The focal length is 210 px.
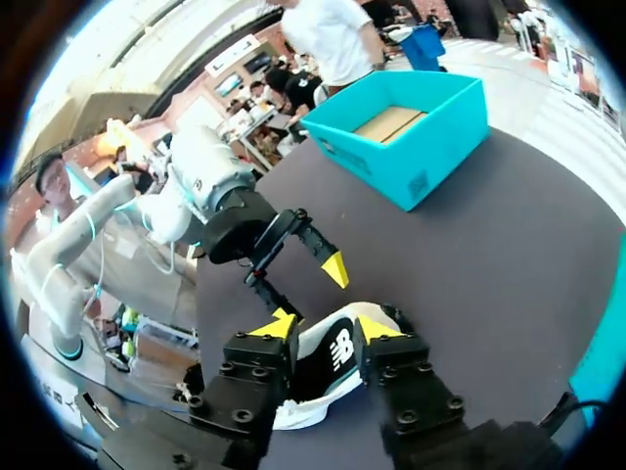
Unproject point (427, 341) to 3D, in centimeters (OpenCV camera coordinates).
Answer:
(13.4, 13.3, 22.6)

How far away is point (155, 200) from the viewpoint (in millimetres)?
291

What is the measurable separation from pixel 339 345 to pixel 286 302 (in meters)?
0.105

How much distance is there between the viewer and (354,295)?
322 millimetres

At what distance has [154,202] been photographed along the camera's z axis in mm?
290

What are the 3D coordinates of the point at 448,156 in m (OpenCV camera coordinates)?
(0.216, -0.150, 0.297)

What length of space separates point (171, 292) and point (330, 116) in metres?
0.906

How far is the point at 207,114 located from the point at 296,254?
7141 millimetres

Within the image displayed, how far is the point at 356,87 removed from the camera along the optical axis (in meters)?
0.481

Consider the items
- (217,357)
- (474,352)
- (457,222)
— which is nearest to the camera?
(474,352)

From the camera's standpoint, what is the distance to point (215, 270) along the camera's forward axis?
61.0 cm

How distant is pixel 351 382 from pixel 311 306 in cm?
19.1

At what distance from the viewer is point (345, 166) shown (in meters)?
0.486

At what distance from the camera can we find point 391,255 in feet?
1.057

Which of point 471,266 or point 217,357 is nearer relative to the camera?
point 471,266

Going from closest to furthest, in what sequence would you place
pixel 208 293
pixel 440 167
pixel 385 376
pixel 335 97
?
pixel 385 376
pixel 440 167
pixel 335 97
pixel 208 293

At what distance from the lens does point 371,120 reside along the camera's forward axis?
565 millimetres

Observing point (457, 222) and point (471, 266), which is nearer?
point (471, 266)

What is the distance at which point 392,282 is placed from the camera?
0.298 meters

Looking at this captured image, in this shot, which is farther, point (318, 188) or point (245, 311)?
point (318, 188)

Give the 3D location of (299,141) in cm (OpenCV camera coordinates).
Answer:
(-27.6, -101.8, 192.9)

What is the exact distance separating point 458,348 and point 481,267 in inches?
4.56

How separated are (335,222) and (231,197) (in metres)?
0.236
